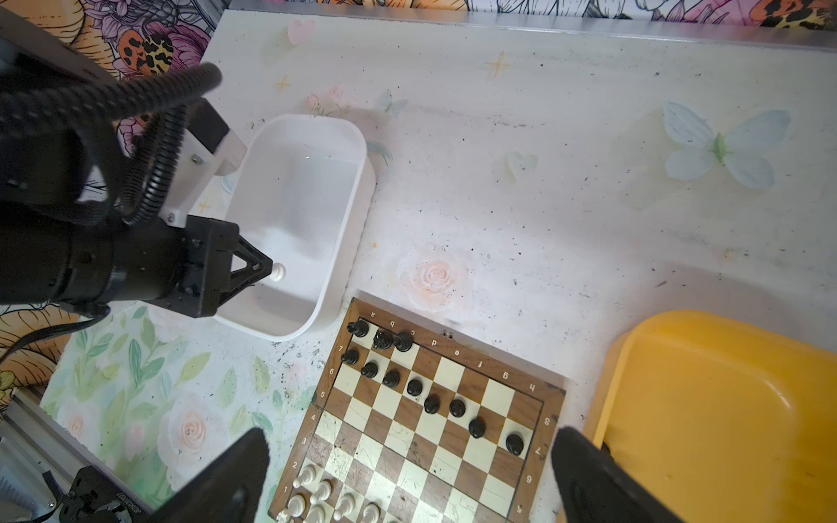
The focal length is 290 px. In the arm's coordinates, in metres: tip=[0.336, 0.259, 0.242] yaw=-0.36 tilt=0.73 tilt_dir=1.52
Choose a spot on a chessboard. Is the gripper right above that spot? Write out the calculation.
Chessboard: at (425, 436)
Spot straight below the gripper: (463, 376)
Offset right in the picture ≈ -0.040 m
Offset up in the picture ≈ -0.055 m
Picture right, in the arm's axes = (cos(yaw), sin(yaw)) = (cos(-0.36), sin(-0.36)) = (0.936, -0.352)
Picture up, in the arm's axes = (-sin(yaw), cos(yaw)) = (0.352, 0.936)
Move = offset right · picture right + offset up · picture up = -0.040 · (0.936, -0.352) + (-0.055) · (0.352, 0.936) = (-0.057, -0.037) m
New position = tip + move = (0.336, 0.259) + (-0.057, -0.037) = (0.279, 0.222) m
Length of the move = √((-0.057)² + (-0.037)²) = 0.068 m
Lined up (within 0.02 m)? 0.068 ≥ 0.02, so no
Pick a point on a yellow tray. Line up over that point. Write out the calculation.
Yellow tray: at (713, 416)
Spot straight below the gripper: (463, 376)
Offset right in the picture ≈ 0.212 m
Offset up in the picture ≈ -0.028 m
Picture right, in the arm's axes = (cos(yaw), sin(yaw)) = (cos(-0.36), sin(-0.36)) = (0.936, -0.352)
Picture up, in the arm's axes = (-sin(yaw), cos(yaw)) = (0.352, 0.936)
Move = offset right · picture right + offset up · picture up = 0.212 · (0.936, -0.352) + (-0.028) · (0.352, 0.936) = (0.189, -0.101) m
New position = tip + move = (0.336, 0.259) + (0.189, -0.101) = (0.525, 0.158) m
Length of the move = √(0.189² + (-0.101)²) = 0.214 m
Lined up before the move (within 0.02 m)? 0.214 ≥ 0.02, so no
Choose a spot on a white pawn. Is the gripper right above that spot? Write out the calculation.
White pawn: at (306, 474)
Spot straight below the gripper: (463, 376)
Offset right in the picture ≈ -0.167 m
Offset up in the picture ≈ -0.095 m
Picture right, in the arm's axes = (cos(yaw), sin(yaw)) = (cos(-0.36), sin(-0.36)) = (0.936, -0.352)
Picture up, in the arm's axes = (-sin(yaw), cos(yaw)) = (0.352, 0.936)
Move = offset right · picture right + offset up · picture up = -0.167 · (0.936, -0.352) + (-0.095) · (0.352, 0.936) = (-0.190, -0.030) m
New position = tip + move = (0.336, 0.259) + (-0.190, -0.030) = (0.146, 0.229) m
Length of the move = √((-0.190)² + (-0.030)²) = 0.192 m
Lined up (within 0.02 m)? 0.192 ≥ 0.02, so no
